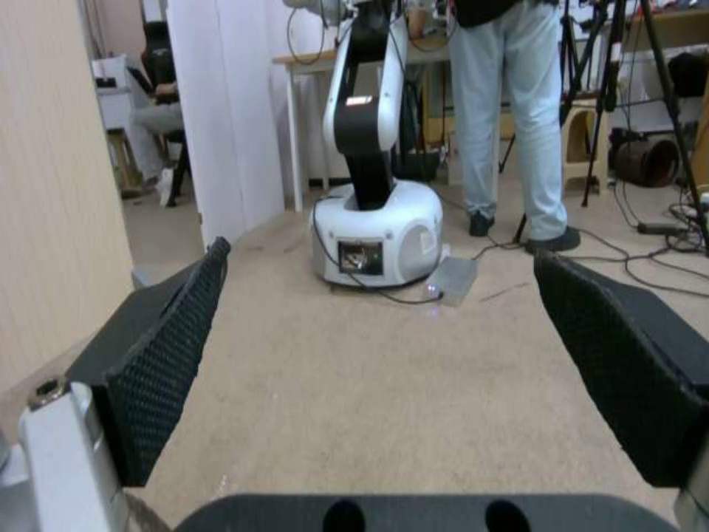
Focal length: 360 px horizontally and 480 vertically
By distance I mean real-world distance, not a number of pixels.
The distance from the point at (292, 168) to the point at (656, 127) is 223 cm.
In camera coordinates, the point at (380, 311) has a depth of 119 cm.
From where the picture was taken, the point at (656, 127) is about 216 cm away.
